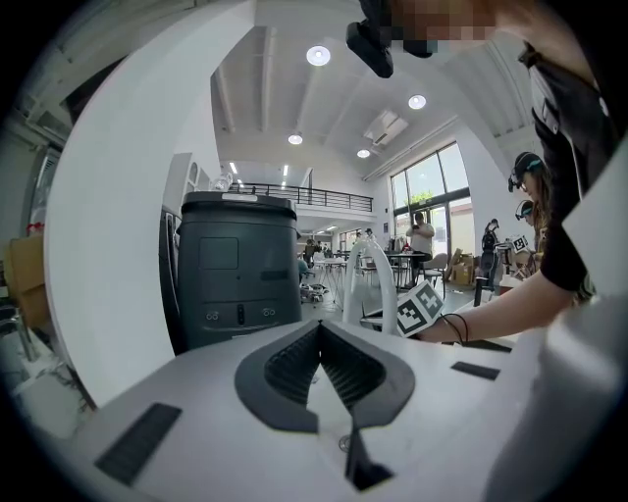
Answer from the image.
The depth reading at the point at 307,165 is 5.50 meters.
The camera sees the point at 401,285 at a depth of 3.07 meters.
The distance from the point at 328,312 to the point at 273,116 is 6.14 meters.
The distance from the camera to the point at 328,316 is 1.77 meters.
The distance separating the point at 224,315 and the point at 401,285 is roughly 3.50 meters.
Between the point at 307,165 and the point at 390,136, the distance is 3.32 meters.
